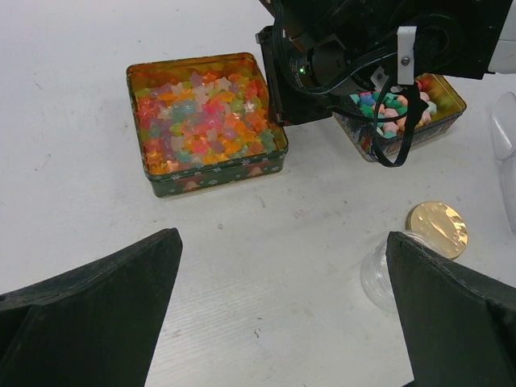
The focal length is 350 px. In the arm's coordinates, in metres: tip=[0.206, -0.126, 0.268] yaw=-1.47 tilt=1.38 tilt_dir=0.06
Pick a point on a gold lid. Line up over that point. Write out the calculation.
Gold lid: pixel (435, 221)
Going straight down, the gripper lands at: (245, 324)
Gap right in the image ≈ 0.242 m
Gap up in the image ≈ 0.136 m
Image right, in the arm's axes = (cos(yaw), sin(yaw)) = (cos(-1.47), sin(-1.47)) = (0.101, -0.995)
Image up, in the arm's axes = (-sin(yaw), cos(yaw)) = (0.995, 0.101)
Move = gap right · image right + gap up · image up = 0.242 · (0.101, -0.995) + 0.136 · (0.995, 0.101) = (0.160, -0.227) m
Target = tip + move = (0.206, -0.126) + (0.160, -0.227) = (0.366, -0.353) m
Length of the move = √(0.160² + (-0.227)²) = 0.278 m
Lined up before the move (within 0.02 m)? 0.278 ≥ 0.02, so no
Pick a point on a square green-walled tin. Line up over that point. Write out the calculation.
Square green-walled tin: pixel (147, 76)
Going straight down, the gripper lands at: (245, 324)
Gap right in the image ≈ -0.153 m
Gap up in the image ≈ 0.302 m
Image right, in the arm's axes = (cos(yaw), sin(yaw)) = (cos(-1.47), sin(-1.47)) = (0.101, -0.995)
Image up, in the arm's axes = (-sin(yaw), cos(yaw)) = (0.995, 0.101)
Move = gap right · image right + gap up · image up = -0.153 · (0.101, -0.995) + 0.302 · (0.995, 0.101) = (0.285, 0.183) m
Target = tip + move = (0.206, -0.126) + (0.285, 0.183) = (0.491, 0.057) m
Length of the move = √(0.285² + 0.183²) = 0.339 m
Lined up before the move (within 0.02 m)? 0.339 ≥ 0.02, so no
